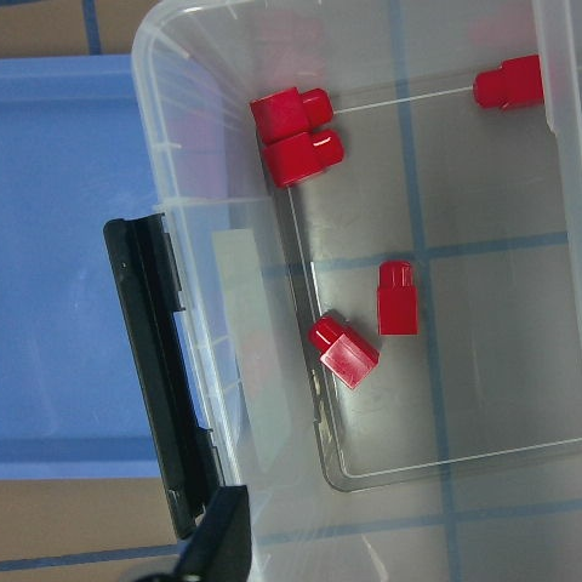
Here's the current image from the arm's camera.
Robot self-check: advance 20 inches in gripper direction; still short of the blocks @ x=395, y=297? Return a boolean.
False
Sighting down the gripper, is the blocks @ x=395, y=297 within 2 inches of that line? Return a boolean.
True
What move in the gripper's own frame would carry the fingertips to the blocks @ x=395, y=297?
Right 0.2 inches; up 1.0 inches; forward 10.9 inches
